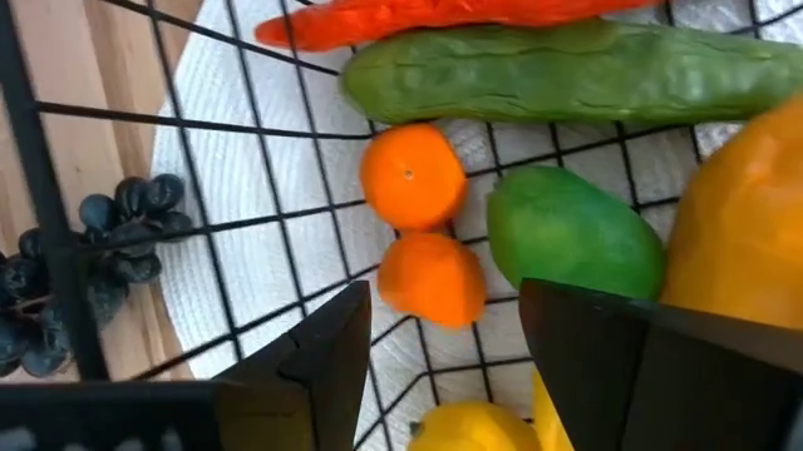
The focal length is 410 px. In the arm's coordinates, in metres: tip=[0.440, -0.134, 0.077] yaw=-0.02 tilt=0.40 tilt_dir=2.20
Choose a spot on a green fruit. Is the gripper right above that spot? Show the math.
Green fruit: at (571, 232)
Spot straight below the gripper: (468, 269)
Gap right in the image ≈ 0.035 m
Gap up in the image ≈ 0.016 m
Image right, in the arm's axes = (cos(yaw), sin(yaw)) = (cos(-0.02), sin(-0.02)) = (1.000, -0.020)
Image up, in the arm's axes = (-sin(yaw), cos(yaw)) = (0.020, 1.000)
Move = gap right × image right + gap up × image up = 0.035 × (1.000, -0.020) + 0.016 × (0.020, 1.000) = (0.035, 0.015) m
New position = tip + move = (0.440, -0.134) + (0.035, 0.015) = (0.475, -0.119) m
Distance to move = √(0.035² + 0.015²) = 0.038 m
Lined up (within 0.02 m)? 0.038 ≥ 0.02, so no
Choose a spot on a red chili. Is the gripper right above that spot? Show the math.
Red chili: at (438, 19)
Spot straight below the gripper: (468, 269)
Gap right in the image ≈ -0.008 m
Gap up in the image ≈ 0.085 m
Image right, in the arm's axes = (cos(yaw), sin(yaw)) = (cos(-0.02), sin(-0.02)) = (1.000, -0.020)
Image up, in the arm's axes = (-sin(yaw), cos(yaw)) = (0.020, 1.000)
Move = gap right × image right + gap up × image up = -0.008 × (1.000, -0.020) + 0.085 × (0.020, 1.000) = (-0.006, 0.085) m
New position = tip + move = (0.440, -0.134) + (-0.006, 0.085) = (0.434, -0.049) m
Distance to move = √((-0.006)² + 0.085²) = 0.085 m
Lined up (within 0.02 m)? 0.085 ≥ 0.02, so no
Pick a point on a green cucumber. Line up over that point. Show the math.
Green cucumber: at (566, 75)
Spot straight below the gripper: (468, 269)
Gap right in the image ≈ 0.033 m
Gap up in the image ≈ 0.067 m
Image right, in the arm's axes = (cos(yaw), sin(yaw)) = (cos(-0.02), sin(-0.02)) = (1.000, -0.020)
Image up, in the arm's axes = (-sin(yaw), cos(yaw)) = (0.020, 1.000)
Move = gap right × image right + gap up × image up = 0.033 × (1.000, -0.020) + 0.067 × (0.020, 1.000) = (0.034, 0.066) m
New position = tip + move = (0.440, -0.134) + (0.034, 0.066) = (0.474, -0.068) m
Distance to move = √(0.034² + 0.066²) = 0.074 m
Lined up to begin with (within 0.02 m)? 0.074 ≥ 0.02, so no
